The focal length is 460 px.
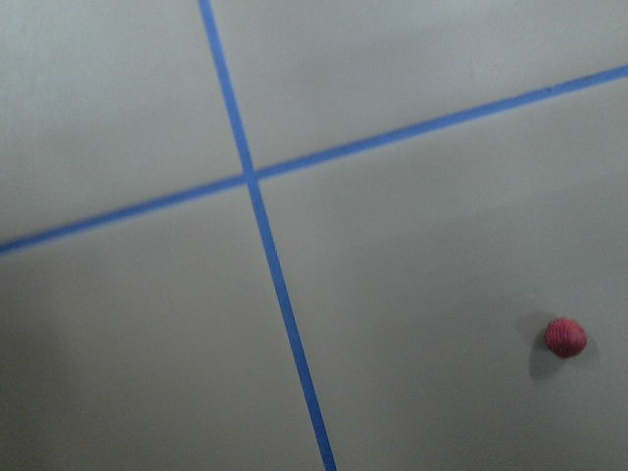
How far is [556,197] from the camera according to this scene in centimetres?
38.9

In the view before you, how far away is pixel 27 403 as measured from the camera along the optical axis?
397 mm

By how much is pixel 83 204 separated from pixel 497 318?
1.213ft

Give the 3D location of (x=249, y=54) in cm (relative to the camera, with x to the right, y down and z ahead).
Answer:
(-5.6, -15.7, 39.9)

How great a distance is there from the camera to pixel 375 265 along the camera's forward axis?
39.2cm

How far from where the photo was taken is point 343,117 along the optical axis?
396 millimetres

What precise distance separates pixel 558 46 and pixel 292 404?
15.02 inches

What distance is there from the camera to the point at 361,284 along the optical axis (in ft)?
1.286

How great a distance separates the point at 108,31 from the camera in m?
0.403

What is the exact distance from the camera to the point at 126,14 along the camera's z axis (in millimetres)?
403

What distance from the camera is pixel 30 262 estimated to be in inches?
15.76

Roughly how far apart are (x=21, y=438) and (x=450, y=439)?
0.370 meters

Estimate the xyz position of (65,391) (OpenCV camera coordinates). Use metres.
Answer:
(-0.215, 0.136, 0.396)

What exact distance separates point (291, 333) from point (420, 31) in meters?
0.283

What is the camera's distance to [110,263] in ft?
1.307

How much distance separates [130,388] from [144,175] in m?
0.184

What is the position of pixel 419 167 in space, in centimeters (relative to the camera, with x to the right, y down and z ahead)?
(9.0, -5.9, 39.3)

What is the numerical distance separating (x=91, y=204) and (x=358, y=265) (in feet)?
0.781
